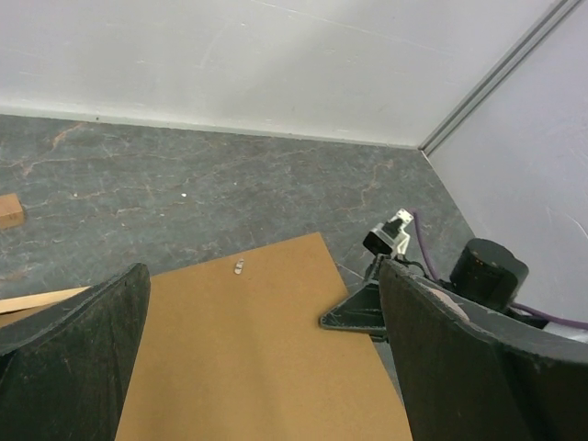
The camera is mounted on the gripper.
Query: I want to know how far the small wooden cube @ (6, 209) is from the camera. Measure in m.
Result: Estimated at 0.460m.
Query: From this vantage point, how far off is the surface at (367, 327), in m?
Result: Depth: 0.470m.
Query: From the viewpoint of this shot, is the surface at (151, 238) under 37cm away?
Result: no
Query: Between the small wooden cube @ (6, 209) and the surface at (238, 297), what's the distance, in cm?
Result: I'd say 30.4cm.
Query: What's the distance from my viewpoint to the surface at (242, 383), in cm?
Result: Depth: 44.4cm.
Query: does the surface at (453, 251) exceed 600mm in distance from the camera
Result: yes
